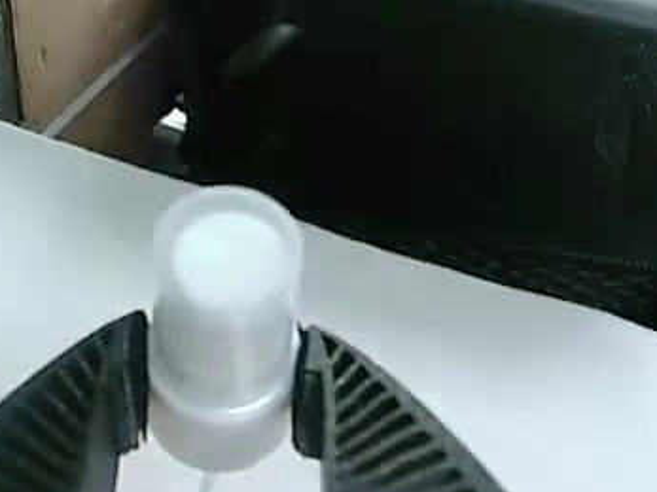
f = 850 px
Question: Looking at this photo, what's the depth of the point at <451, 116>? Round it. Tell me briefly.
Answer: Maybe 54 cm.

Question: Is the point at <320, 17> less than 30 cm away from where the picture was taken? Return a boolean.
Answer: False

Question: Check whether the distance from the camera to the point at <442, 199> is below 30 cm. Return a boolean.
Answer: False

